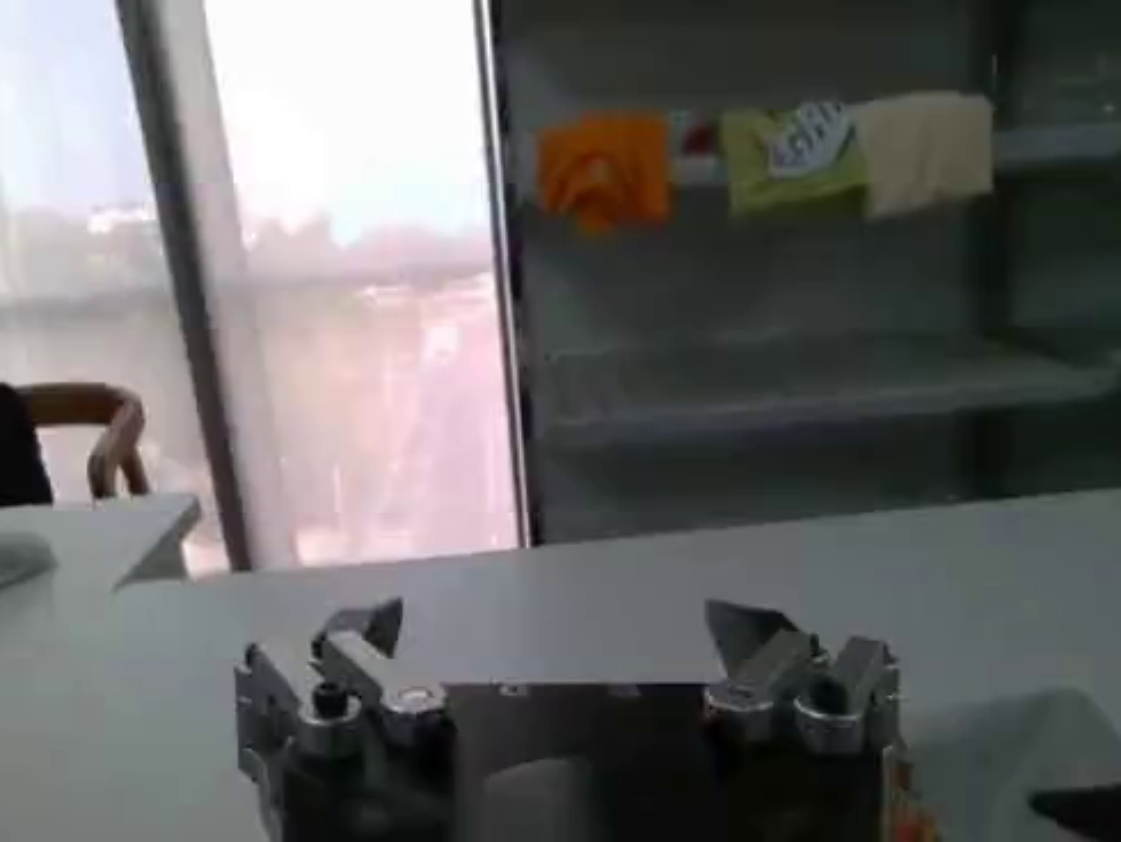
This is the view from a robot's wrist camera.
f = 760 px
The breadth of the fabric at pixel x=607, y=154 is about 181 millimetres.
The z-distance from the camera to the fabric at pixel x=607, y=154 is 1029 millimetres.
